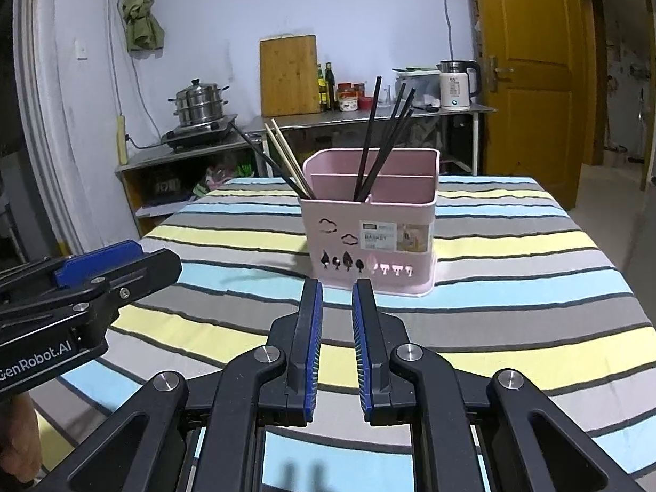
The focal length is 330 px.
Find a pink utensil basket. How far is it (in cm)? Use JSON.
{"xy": [382, 240], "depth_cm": 33.2}
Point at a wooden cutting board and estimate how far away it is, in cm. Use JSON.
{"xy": [287, 59], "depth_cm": 162.5}
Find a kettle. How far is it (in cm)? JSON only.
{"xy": [456, 90], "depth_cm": 137.0}
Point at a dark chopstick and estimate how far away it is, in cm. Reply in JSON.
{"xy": [358, 184], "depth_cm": 33.7}
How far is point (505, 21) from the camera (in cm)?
133.5
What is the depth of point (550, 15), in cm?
131.9
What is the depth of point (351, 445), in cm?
19.4
